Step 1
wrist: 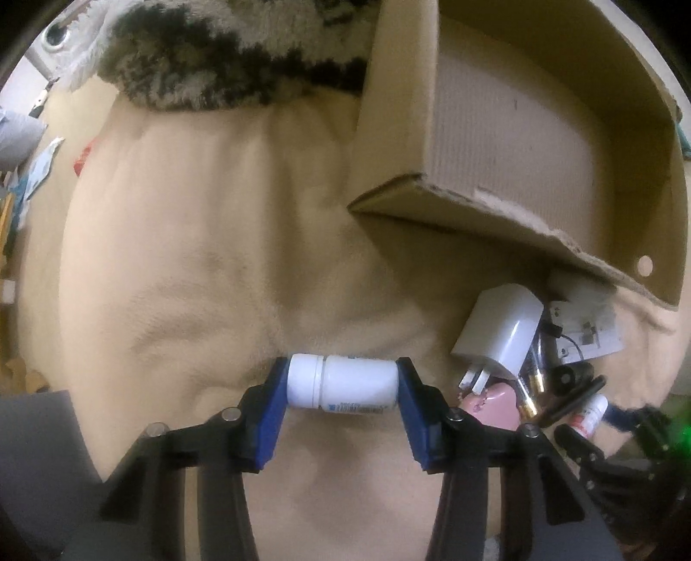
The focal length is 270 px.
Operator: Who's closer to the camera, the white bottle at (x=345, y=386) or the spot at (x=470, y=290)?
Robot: white bottle at (x=345, y=386)
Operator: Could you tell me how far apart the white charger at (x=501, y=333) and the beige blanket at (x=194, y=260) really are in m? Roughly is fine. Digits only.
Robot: 0.16
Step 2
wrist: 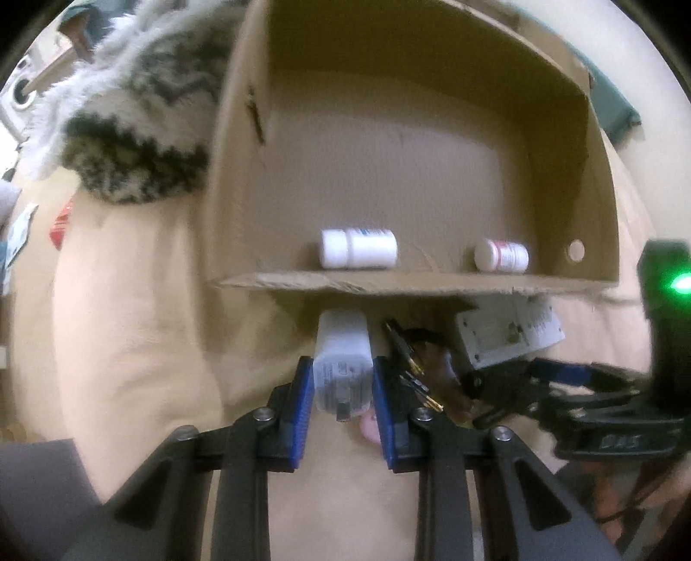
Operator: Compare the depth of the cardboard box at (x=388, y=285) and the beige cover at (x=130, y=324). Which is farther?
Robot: beige cover
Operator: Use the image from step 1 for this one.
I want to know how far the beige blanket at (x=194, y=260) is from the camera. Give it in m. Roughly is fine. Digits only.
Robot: 0.13
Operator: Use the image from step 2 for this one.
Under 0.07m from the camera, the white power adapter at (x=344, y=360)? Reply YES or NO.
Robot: NO
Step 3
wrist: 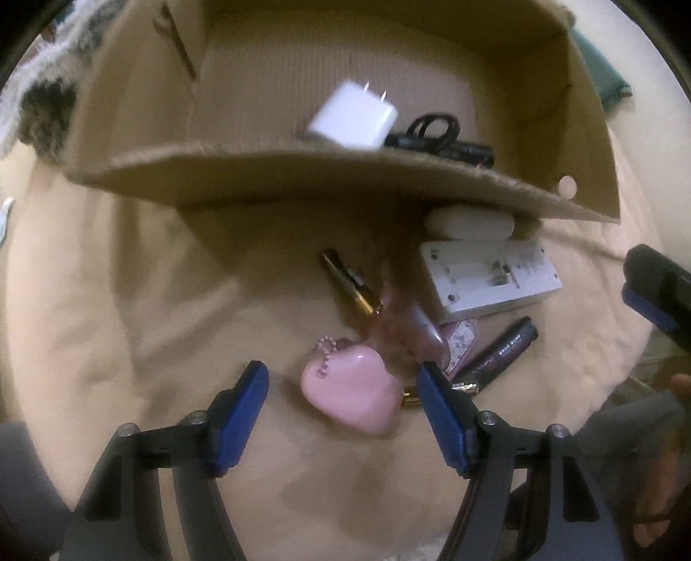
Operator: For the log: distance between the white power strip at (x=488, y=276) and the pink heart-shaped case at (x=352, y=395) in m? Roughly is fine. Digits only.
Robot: 0.10
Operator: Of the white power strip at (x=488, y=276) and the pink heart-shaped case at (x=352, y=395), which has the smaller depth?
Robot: pink heart-shaped case
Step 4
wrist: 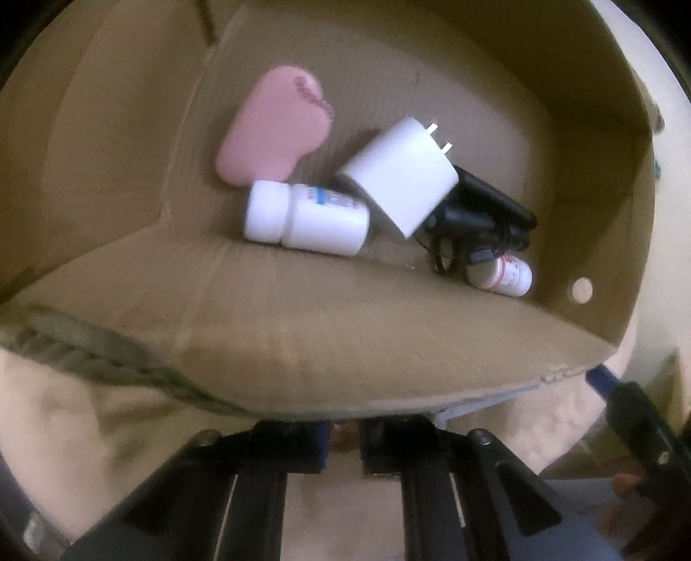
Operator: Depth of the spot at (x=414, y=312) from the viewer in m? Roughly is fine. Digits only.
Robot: 0.07
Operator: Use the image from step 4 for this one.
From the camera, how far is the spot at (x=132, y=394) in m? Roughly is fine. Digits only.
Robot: 0.08
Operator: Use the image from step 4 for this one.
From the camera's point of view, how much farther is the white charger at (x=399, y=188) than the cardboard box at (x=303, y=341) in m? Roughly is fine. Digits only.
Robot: 0.06
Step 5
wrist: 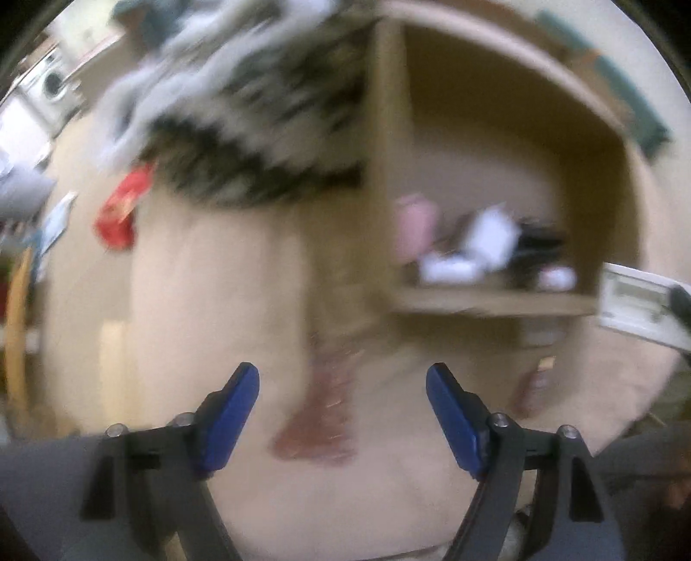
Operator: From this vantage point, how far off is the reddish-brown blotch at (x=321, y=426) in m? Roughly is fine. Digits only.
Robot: 0.18
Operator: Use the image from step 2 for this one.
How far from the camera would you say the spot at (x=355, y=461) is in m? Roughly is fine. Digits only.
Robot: 0.15
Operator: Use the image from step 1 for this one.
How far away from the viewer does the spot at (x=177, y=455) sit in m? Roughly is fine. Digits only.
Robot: 0.06
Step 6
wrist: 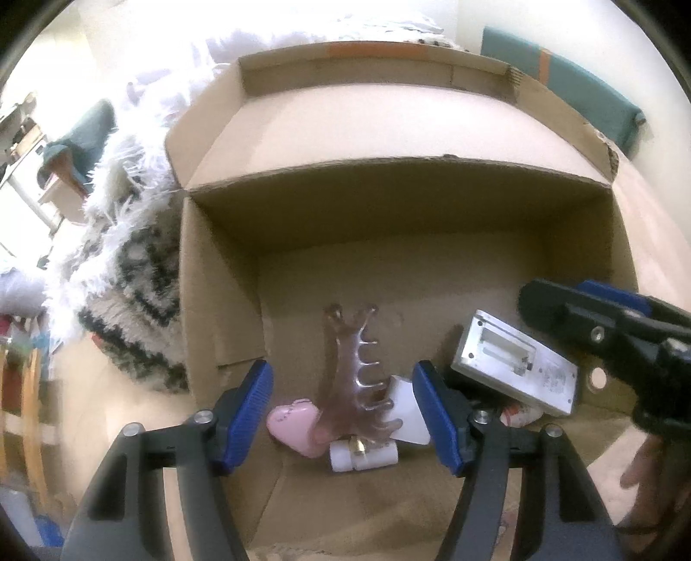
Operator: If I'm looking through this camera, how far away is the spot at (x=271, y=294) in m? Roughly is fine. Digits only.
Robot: 0.20
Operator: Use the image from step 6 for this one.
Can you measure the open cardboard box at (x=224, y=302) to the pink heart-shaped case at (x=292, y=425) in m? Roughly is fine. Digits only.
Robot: 0.09
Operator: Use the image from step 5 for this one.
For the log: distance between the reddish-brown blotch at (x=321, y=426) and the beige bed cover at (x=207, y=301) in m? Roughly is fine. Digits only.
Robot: 0.13
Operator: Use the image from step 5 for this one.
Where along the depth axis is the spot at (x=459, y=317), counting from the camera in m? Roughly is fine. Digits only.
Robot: 0.20
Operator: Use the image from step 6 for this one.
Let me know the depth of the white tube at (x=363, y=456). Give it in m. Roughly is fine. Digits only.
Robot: 0.16
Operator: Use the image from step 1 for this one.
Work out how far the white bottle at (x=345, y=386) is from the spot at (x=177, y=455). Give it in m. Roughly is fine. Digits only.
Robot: 0.07
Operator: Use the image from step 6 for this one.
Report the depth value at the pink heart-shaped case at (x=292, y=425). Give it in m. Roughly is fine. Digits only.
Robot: 0.16
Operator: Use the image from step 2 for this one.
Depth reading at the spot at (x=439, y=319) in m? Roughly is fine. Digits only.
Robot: 0.18
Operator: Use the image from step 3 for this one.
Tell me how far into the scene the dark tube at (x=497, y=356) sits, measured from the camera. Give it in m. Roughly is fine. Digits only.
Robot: 0.14
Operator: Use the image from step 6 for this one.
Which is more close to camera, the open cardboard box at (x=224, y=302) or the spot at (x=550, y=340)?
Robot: open cardboard box at (x=224, y=302)
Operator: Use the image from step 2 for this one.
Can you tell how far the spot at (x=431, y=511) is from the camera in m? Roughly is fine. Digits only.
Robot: 0.04
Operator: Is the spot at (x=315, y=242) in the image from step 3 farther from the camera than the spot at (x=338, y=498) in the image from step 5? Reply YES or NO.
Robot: NO
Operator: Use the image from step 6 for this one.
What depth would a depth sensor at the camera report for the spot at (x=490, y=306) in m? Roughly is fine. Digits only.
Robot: 0.20
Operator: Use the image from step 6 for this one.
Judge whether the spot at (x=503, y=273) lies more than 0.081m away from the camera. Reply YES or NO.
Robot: YES
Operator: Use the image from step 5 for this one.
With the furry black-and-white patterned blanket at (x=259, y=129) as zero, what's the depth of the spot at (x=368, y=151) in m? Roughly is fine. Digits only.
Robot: 0.04
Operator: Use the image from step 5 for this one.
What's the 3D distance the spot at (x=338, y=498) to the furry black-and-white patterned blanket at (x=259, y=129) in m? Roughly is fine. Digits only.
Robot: 0.29
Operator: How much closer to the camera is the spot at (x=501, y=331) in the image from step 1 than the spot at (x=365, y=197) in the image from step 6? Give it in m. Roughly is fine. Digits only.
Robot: 0.02
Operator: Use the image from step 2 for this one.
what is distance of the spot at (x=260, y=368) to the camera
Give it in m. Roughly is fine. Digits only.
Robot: 0.15
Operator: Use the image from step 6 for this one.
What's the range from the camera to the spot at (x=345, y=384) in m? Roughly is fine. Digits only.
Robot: 0.18
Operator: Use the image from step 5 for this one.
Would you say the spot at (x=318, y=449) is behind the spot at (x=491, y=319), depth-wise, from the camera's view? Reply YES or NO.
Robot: NO
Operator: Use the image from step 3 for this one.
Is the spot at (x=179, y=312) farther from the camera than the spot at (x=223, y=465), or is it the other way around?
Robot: spot at (x=179, y=312)
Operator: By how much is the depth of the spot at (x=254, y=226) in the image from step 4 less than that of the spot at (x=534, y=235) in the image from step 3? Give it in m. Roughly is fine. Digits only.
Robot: 0.09
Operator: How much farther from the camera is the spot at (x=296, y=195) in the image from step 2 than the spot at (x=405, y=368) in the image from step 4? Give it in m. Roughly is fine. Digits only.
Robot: 0.13
